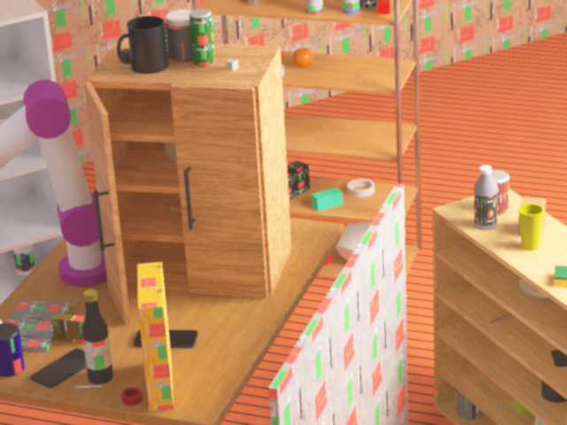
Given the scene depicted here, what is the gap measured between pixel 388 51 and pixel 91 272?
3.129 metres

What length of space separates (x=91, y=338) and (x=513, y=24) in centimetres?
403.3

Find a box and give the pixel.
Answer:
(155, 336)

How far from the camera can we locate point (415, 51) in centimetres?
556.9

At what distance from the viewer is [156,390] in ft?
12.421

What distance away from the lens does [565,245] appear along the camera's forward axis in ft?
14.866

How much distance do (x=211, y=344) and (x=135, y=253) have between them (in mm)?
485

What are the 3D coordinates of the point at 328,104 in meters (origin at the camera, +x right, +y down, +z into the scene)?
(0.188, -0.455, 7.057)

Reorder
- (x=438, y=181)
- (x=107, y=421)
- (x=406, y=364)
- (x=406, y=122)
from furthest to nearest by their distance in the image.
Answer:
(x=406, y=122)
(x=438, y=181)
(x=107, y=421)
(x=406, y=364)

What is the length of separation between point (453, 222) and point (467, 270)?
14.3cm

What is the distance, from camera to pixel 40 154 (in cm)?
509.5

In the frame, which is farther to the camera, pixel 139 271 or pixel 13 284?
pixel 13 284

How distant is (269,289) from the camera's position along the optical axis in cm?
422.3

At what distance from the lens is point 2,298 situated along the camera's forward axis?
5282 mm

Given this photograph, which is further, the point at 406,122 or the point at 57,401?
the point at 406,122

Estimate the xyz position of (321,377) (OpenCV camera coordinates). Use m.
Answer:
(0.088, 0.385, 3.925)

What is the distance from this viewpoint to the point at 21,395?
153.59 inches

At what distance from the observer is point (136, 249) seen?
14.585ft
